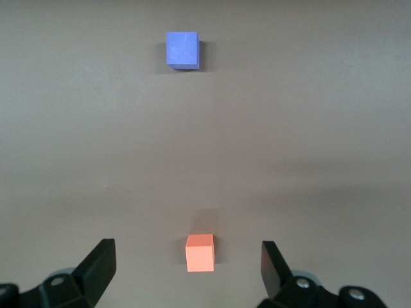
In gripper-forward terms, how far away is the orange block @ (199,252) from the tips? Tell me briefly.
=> To be level with the orange block @ (199,252), the gripper must still advance 378 millimeters.
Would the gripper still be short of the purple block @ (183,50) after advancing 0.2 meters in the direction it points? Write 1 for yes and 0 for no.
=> 1
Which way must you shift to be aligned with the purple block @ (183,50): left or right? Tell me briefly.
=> For alignment with the purple block @ (183,50), the direction of travel is left.
